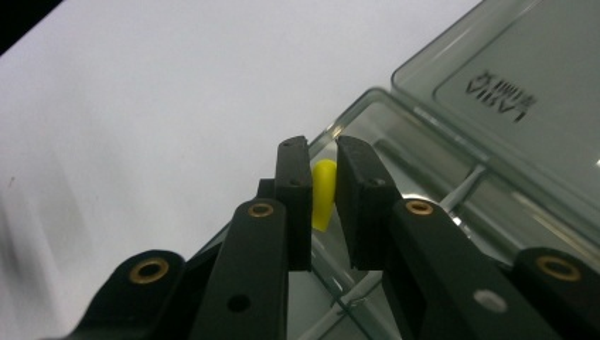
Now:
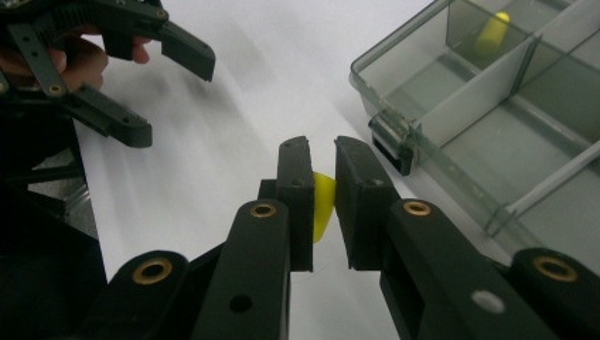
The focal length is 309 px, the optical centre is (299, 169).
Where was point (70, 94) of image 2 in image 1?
out of view
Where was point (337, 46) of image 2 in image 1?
[178, 198]
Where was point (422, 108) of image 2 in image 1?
hidden
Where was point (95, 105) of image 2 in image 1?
moved
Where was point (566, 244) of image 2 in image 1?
out of view
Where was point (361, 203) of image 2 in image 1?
on the gripper
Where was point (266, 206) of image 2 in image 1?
on the gripper
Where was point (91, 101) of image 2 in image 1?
moved
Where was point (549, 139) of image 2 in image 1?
out of view
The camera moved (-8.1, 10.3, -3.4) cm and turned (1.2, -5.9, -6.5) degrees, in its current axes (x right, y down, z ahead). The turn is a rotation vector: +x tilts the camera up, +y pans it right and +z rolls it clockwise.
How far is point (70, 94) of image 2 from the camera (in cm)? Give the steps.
Match in image 1: out of view, so can't triangulate
Estimated depth: about 15.7 cm
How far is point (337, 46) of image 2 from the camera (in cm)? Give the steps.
Match in image 1: (178, 198)
Lens distortion: small
Without the rotation = (178, 198) rotated by (-1.2, 5.9, 6.5) degrees = (210, 192)
Parallax in y = 192 - 46 = 146 px
Pixels from centre = 192 - 169 = 23 px
Depth = (focal length * move down - pixels from centre * move ahead) / parallax = (309 * 10.3 - 23 * (-3.4)) / 146 = (3182.7 - (-78.2)) / 146 = 3260.9 / 146 = 22.3 cm
